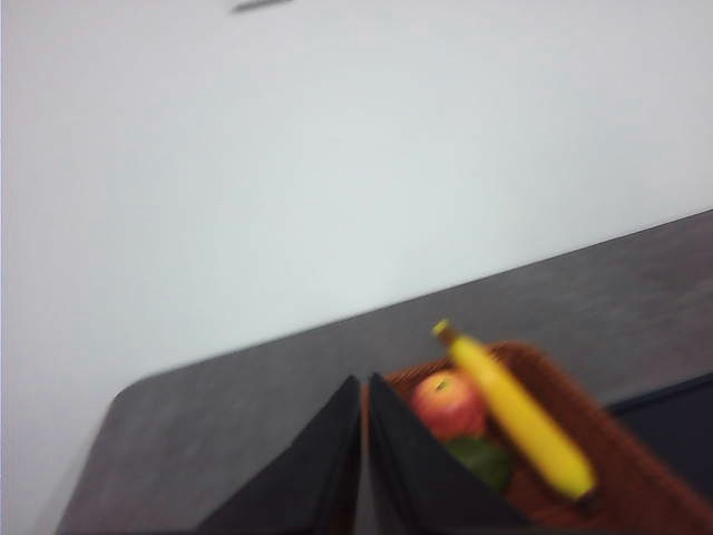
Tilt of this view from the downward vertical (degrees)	68 deg
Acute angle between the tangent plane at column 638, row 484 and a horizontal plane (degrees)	66 deg
